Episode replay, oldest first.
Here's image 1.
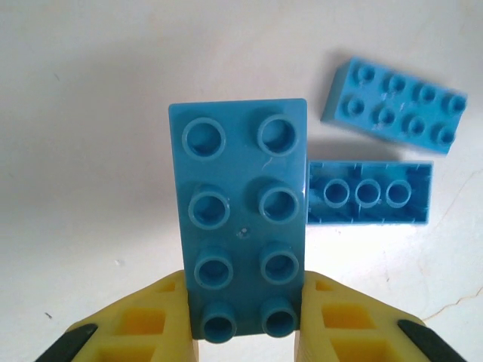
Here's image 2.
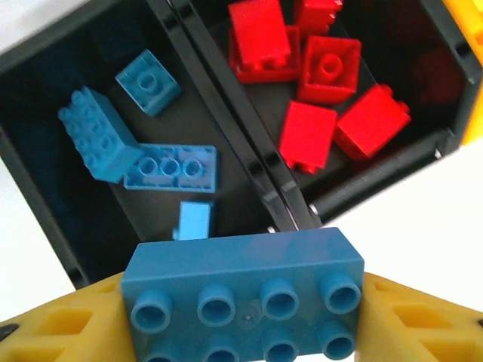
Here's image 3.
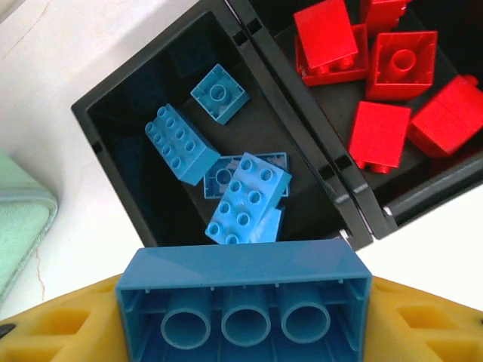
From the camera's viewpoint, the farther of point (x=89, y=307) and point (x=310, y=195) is point (x=310, y=195).
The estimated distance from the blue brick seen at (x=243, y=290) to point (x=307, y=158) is 0.093 meters.
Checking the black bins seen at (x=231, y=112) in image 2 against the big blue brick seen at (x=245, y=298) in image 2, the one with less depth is the big blue brick.
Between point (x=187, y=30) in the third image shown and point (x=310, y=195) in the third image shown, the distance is 0.143 meters.
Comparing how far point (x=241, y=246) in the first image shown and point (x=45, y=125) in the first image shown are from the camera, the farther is point (x=45, y=125) in the first image shown.
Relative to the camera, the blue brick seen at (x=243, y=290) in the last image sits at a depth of 0.083 meters.
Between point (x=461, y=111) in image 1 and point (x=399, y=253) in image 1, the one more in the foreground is point (x=461, y=111) in image 1.
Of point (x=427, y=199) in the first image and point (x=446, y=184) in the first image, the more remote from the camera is point (x=446, y=184) in the first image.
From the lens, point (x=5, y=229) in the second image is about 0.239 meters away.
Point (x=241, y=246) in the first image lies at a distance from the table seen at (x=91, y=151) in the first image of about 0.119 meters.
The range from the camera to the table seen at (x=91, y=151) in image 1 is 0.156 meters.
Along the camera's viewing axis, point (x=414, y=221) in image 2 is 0.227 meters out.
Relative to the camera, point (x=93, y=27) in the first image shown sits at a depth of 0.150 meters.
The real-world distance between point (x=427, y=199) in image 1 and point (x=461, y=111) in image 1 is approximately 0.046 meters.
